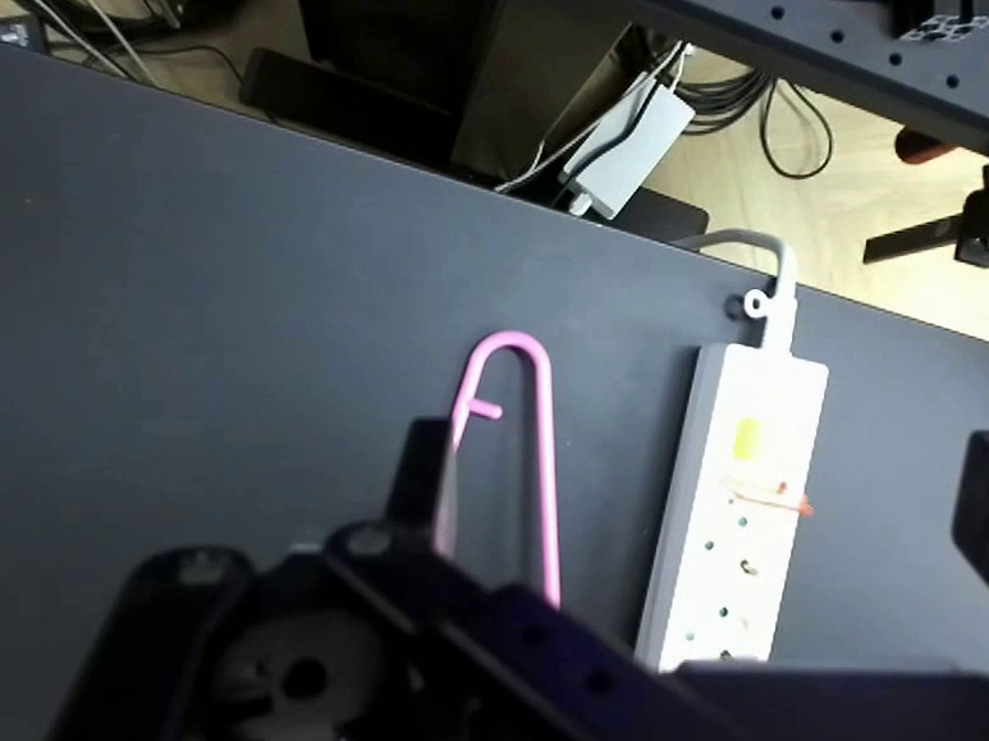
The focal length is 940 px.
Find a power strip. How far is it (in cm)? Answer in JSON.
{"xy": [738, 504], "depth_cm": 42.5}
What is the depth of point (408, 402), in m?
0.431
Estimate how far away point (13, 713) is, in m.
0.403
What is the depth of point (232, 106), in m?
1.303
